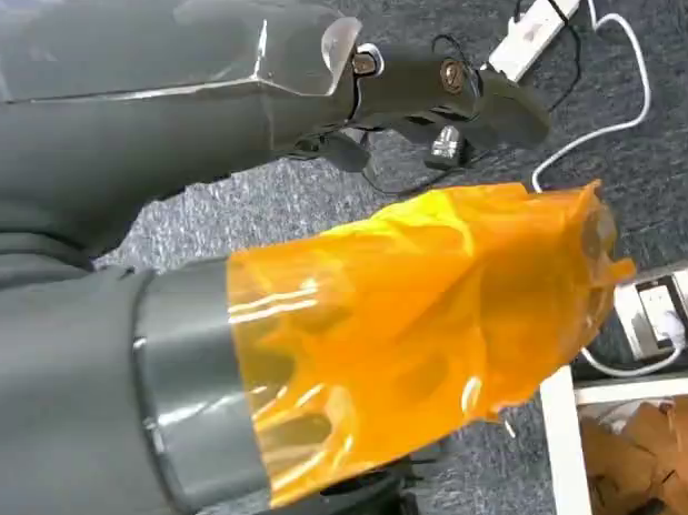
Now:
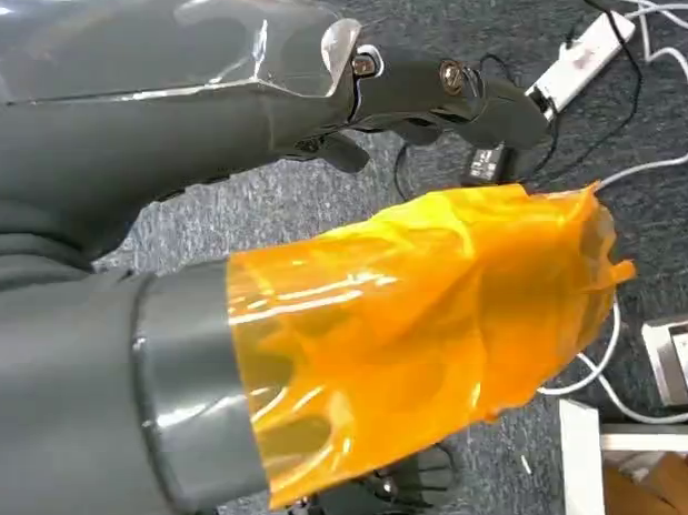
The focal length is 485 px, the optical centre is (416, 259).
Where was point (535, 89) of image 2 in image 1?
[487, 65]
